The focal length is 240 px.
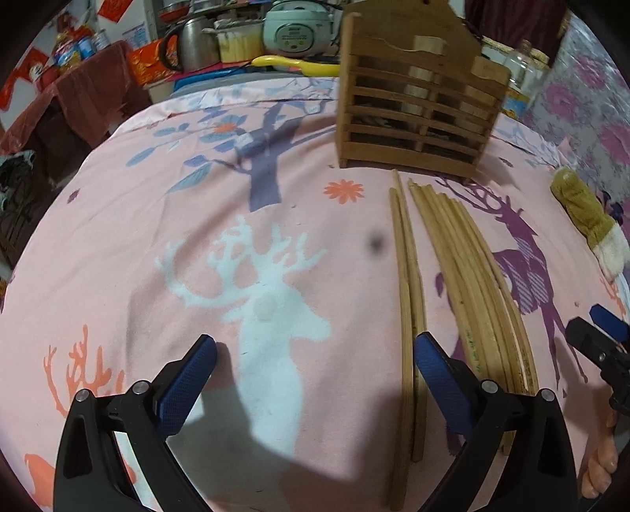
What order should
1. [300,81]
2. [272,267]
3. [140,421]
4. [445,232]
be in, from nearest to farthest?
[140,421], [272,267], [445,232], [300,81]

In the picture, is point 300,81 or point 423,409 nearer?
point 423,409

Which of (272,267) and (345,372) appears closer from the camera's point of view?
(345,372)

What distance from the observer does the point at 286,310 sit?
0.123 m

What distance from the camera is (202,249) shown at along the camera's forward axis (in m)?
0.140

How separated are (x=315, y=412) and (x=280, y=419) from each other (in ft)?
0.054

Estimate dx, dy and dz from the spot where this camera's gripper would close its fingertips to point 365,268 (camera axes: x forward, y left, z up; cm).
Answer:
(0.9, -2.9, 3.5)

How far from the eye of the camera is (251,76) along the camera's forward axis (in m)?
0.449

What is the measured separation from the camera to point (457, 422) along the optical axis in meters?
0.060

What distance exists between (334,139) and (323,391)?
0.739 ft

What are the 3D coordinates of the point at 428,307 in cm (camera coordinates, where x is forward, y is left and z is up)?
(12.8, -6.4, -2.2)

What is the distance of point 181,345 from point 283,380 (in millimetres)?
56

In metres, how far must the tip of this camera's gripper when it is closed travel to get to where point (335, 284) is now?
0.028

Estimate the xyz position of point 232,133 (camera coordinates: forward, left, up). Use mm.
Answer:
(224, 92, 148)

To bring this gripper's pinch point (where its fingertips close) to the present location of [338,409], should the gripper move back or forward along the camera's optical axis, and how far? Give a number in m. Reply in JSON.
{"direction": "back", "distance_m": 0.032}

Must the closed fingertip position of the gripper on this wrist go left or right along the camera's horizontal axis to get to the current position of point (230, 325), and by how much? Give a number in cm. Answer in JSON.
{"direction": "left", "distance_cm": 4.4}

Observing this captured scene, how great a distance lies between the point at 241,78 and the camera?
1.462 feet

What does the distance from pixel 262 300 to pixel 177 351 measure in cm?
5.5

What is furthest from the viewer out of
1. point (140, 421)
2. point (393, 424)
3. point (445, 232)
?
point (445, 232)

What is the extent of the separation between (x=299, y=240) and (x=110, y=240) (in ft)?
0.509

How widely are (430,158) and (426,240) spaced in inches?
3.61

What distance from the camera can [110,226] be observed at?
0.149 m

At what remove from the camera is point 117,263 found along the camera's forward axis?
0.427ft

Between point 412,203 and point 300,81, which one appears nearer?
point 412,203

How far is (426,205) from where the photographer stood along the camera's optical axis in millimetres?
171

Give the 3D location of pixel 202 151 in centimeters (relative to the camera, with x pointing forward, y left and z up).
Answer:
(20.2, 11.4, 11.7)

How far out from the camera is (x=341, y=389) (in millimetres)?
104
